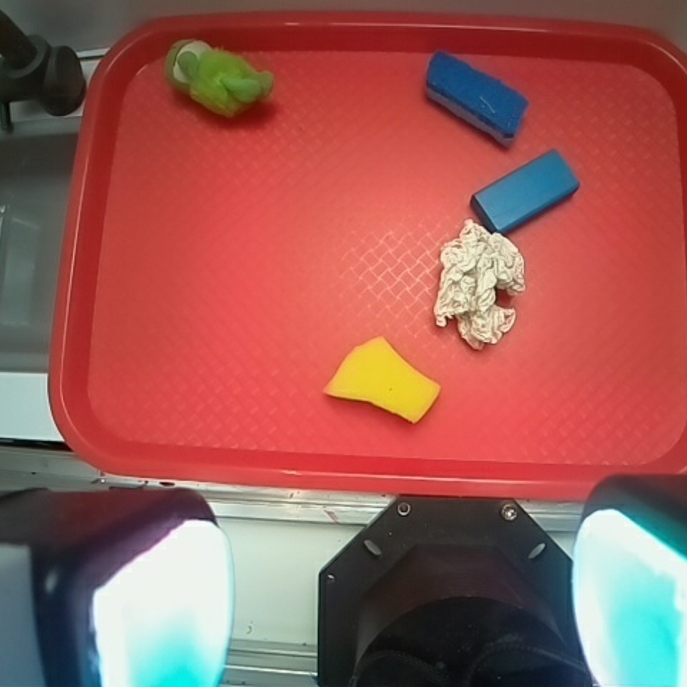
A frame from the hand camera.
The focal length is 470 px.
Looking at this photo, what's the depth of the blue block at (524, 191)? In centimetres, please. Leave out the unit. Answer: 28.9
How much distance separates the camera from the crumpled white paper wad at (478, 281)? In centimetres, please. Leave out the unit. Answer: 26.4
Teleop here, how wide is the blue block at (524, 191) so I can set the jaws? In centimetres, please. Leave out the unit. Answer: 3.1
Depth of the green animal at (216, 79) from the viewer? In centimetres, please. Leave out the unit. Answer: 28.2
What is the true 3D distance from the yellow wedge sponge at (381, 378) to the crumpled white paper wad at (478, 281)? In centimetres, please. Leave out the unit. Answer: 7.7
